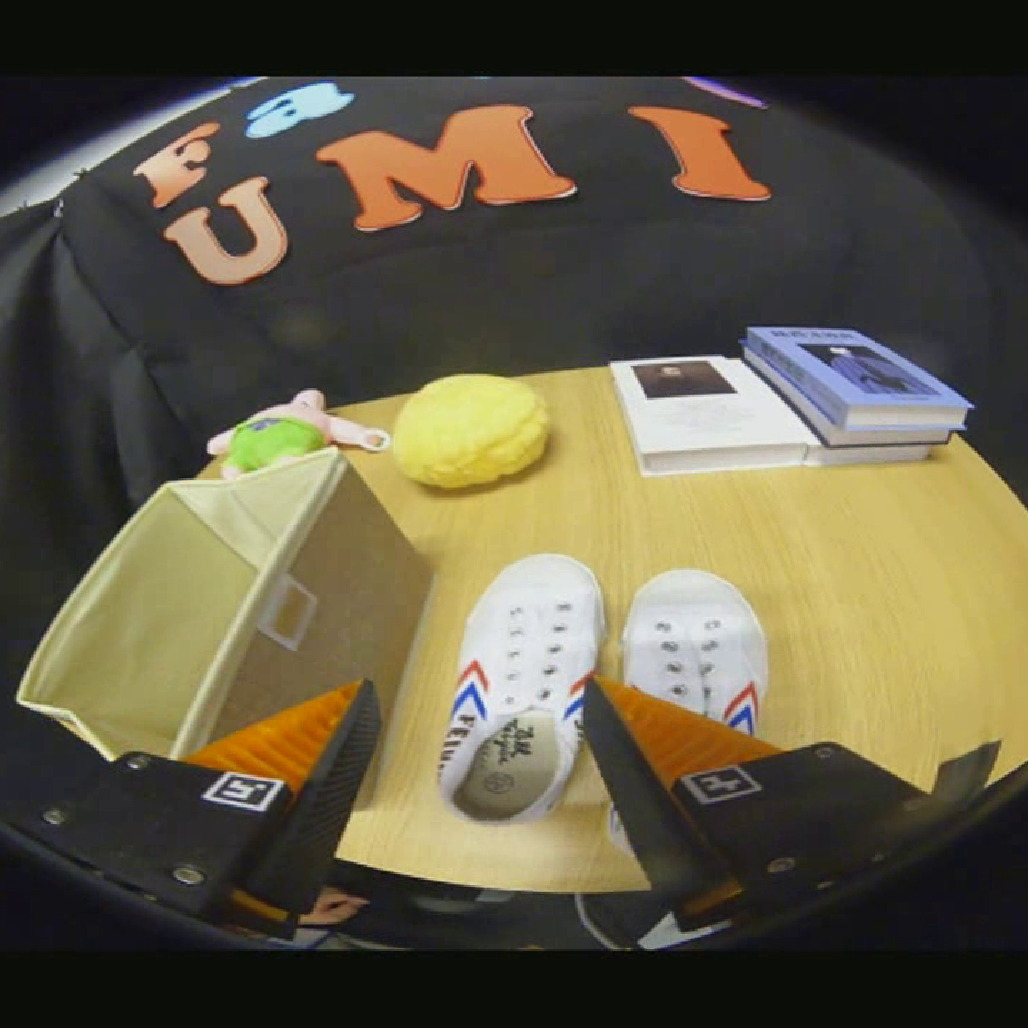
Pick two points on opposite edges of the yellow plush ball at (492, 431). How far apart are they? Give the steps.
Real size ≈ 14.0 cm
Edge pixels: (393, 431), (547, 431)
Size in pixels = 547 − 393 = 154 px
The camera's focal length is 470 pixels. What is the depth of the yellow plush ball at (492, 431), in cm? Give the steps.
Distance = focal length × real size / size in pixels = 470 × 14.0 / 154 = 42.7 cm
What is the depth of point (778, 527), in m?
0.317
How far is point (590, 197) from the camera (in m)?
0.489
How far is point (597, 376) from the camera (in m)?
0.615
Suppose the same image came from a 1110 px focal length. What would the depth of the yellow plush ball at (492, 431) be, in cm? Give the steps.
Distance = focal length × real size / size in pixels = 1110 × 14.0 / 154 = 100.9 cm
